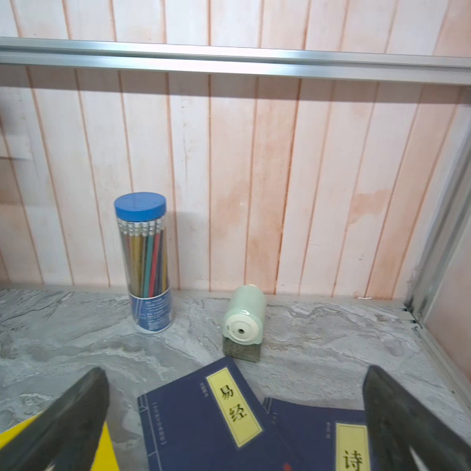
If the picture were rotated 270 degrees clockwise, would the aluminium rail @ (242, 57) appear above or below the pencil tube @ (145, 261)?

Above

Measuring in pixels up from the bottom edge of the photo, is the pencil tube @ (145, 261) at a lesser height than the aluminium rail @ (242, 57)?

Yes

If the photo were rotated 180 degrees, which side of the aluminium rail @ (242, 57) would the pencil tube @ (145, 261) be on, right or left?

Right

